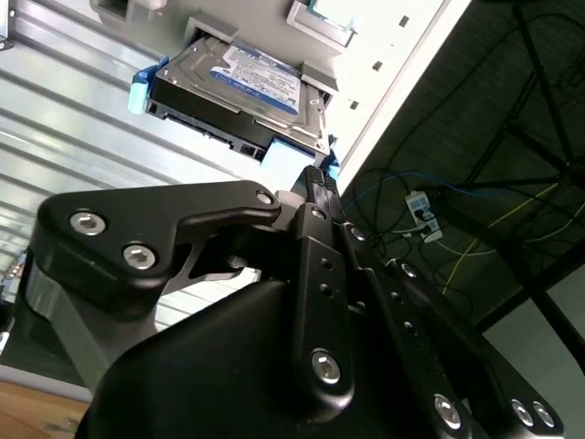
the spot at (356, 355) observed depth ... 81mm.
3D distance between the spot at (199, 126) and the spot at (356, 355) ... 156mm.
the spot at (565, 31) minus the spot at (26, 125) depth ... 676mm.
closer to camera (the spot at (198, 90) vs the spot at (120, 164)) ... The spot at (198, 90).
est. distance the spot at (565, 31) to the spot at (407, 373) ... 1363mm.
the spot at (407, 373) camera range ... 72mm.
